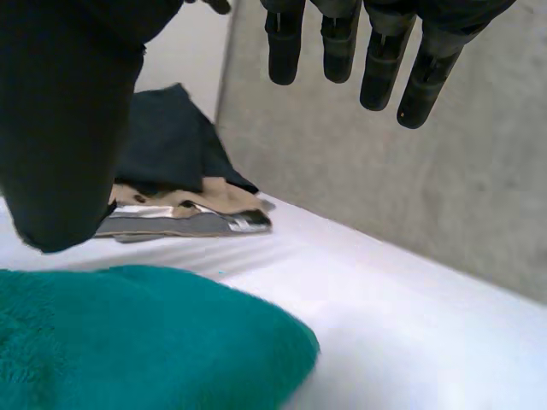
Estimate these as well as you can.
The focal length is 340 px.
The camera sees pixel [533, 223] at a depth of 0.524 metres.
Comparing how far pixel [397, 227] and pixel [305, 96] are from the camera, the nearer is pixel [397, 227].
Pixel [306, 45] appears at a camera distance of 0.755 metres.
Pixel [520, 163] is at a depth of 0.529 metres.
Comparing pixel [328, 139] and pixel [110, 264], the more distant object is pixel [328, 139].
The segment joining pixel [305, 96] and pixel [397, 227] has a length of 0.355 metres.
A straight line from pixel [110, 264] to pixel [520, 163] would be 0.610 metres long.
